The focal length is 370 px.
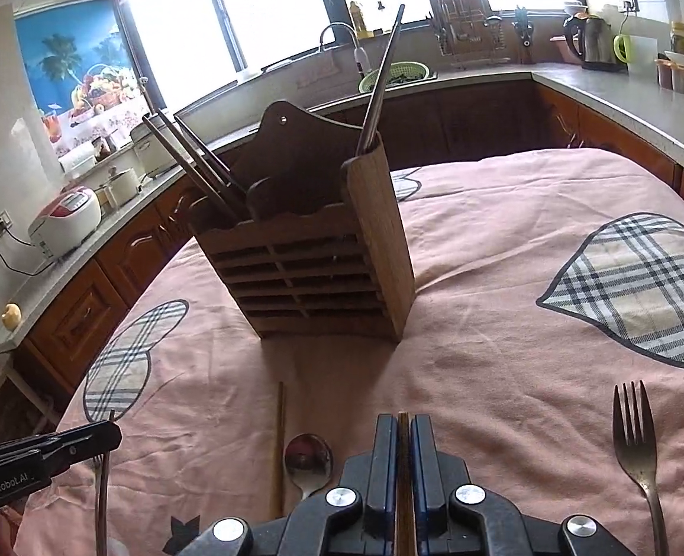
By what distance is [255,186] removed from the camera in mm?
226

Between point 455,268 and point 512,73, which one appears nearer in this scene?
point 455,268

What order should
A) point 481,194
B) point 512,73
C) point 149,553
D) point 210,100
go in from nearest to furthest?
point 149,553, point 481,194, point 512,73, point 210,100

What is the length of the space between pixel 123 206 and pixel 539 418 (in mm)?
1514

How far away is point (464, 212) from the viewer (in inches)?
14.44

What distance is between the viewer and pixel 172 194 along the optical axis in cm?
131.4

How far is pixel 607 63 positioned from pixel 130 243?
1720 millimetres

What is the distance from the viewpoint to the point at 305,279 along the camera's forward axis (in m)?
0.25

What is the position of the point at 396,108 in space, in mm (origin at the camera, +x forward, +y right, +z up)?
(1169, 167, 597)

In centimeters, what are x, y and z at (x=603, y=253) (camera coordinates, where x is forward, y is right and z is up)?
(24.7, 21.4, 2.8)

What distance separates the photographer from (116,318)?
1025 mm

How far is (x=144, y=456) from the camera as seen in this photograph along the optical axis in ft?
0.80

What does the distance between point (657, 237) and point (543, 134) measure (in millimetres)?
988

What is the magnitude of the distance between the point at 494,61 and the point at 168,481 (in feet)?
5.53

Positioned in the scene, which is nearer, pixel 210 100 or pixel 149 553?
pixel 149 553

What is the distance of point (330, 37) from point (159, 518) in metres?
1.90

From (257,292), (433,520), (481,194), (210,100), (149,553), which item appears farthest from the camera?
(210,100)

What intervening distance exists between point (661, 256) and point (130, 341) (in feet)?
1.88

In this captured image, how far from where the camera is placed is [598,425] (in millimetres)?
146

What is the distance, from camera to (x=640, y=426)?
0.13 m

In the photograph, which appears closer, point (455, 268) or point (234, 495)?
point (234, 495)

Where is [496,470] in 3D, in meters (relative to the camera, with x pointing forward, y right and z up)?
(0.152, 0.076, -0.096)

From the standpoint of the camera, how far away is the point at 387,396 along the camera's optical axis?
216 mm
